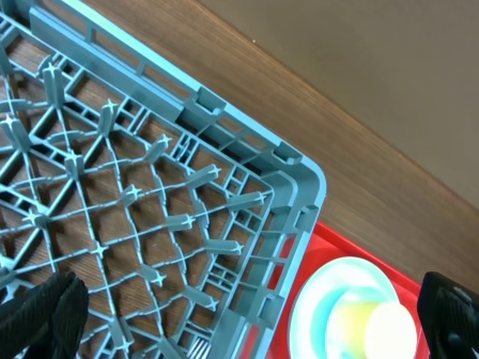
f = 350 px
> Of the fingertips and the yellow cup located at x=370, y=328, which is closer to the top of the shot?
The fingertips are closer to the top edge than the yellow cup located at x=370, y=328.
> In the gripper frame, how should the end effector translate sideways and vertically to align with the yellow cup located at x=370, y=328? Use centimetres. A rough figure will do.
It's 12 cm right and 24 cm down.
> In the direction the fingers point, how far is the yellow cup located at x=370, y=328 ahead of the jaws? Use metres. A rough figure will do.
About 0.18 m along the axis.
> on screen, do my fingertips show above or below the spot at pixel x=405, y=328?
In the image, the fingertips are above the spot at pixel x=405, y=328.
